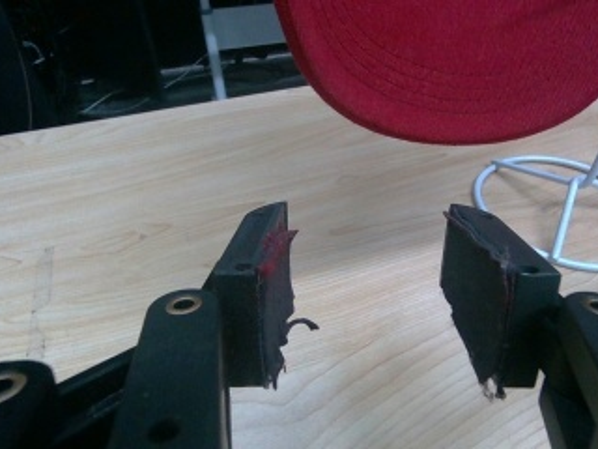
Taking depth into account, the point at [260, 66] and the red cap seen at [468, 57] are 2040 millimetres apart.
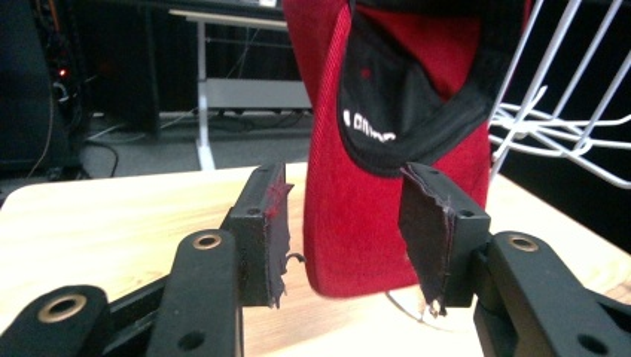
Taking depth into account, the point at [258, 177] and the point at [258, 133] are 2010 millimetres apart.
